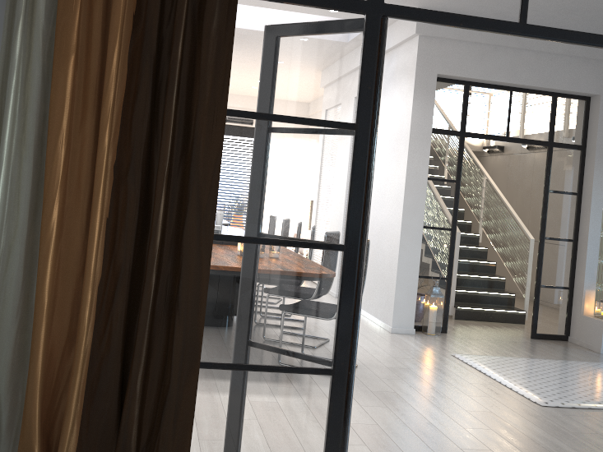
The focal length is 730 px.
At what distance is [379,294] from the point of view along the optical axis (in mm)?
8030

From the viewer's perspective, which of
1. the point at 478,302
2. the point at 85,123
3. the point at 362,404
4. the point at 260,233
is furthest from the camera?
the point at 478,302

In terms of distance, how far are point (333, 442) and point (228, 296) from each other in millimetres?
763

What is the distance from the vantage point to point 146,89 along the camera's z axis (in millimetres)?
2574

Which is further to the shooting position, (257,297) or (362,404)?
(362,404)

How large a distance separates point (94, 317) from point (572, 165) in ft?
21.9

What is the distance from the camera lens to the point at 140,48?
2578 millimetres

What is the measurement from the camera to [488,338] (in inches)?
309

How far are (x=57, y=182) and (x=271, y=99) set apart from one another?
0.94 meters

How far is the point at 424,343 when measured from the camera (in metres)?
7.14

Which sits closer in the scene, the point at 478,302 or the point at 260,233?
the point at 260,233

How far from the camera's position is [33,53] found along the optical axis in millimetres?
2521

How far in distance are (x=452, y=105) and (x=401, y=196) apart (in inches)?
45.1

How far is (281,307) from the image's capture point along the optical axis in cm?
305

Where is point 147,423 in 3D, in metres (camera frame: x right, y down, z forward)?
(-0.54, 0.70, 2.61)

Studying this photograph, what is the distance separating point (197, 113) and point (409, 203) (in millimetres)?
5173

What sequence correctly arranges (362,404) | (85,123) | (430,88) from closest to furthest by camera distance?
(85,123) < (362,404) < (430,88)

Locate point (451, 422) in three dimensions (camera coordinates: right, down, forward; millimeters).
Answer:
(923, 1207, 4611)

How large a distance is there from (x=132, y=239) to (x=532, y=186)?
10.4 meters

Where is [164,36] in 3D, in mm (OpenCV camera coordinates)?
(-503, -694, 2622)

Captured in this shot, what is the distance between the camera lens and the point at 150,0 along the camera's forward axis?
8.43ft

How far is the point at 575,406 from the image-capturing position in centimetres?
528

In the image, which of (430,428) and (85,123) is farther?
(430,428)
